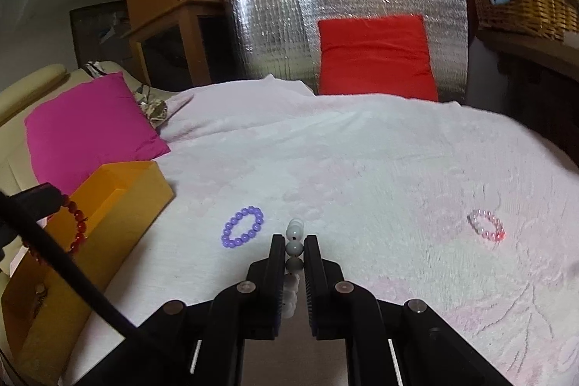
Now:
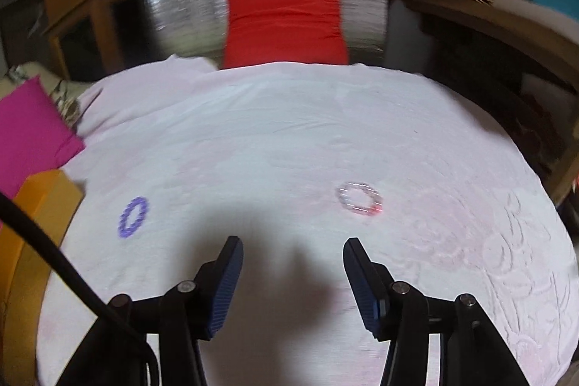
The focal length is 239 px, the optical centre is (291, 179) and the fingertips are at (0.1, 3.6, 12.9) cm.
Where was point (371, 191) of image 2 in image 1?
[495, 220]
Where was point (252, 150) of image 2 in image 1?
[379, 173]
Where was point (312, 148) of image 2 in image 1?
[436, 176]
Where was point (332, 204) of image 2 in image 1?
[466, 229]
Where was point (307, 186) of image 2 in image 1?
[440, 211]
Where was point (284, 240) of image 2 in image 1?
[429, 260]
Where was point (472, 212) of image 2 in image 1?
[566, 241]
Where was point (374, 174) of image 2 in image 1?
[492, 204]
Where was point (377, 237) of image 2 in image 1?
[503, 260]
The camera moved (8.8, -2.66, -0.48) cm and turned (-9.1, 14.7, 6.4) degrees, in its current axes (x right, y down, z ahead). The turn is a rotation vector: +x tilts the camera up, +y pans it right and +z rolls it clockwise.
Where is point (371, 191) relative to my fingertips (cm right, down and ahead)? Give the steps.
Match in image 1: (495, 220)
Lens distortion: too large to triangulate
Depth by eye: about 26.3 cm
Right of the camera: about 9.3 cm
Down from the camera: about 1.4 cm
Offset = (right, down, depth) - fingertips = (9.3, 1.4, 26.3) - (0.1, 3.6, 12.9) = (9.2, -2.2, 13.4) cm
If I closed now, would that point be between the fingertips? no
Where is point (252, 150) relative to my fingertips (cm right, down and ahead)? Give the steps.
Match in image 1: (379, 173)
Lens distortion: too large to triangulate
Depth by eye: about 32.6 cm
Right of the camera = (x - centre x) * depth / focal length = (252 - 291) * 32.6 / 239 = -5.3 cm
Down from the camera = (y - centre y) * depth / focal length = (150 - 179) * 32.6 / 239 = -4.0 cm
Offset = (right, down, depth) - fingertips = (-5.3, -4.0, 32.6) - (0.1, 3.6, 12.9) = (-5.4, -7.6, 19.7) cm
If I closed now, would that point be between the fingertips? no
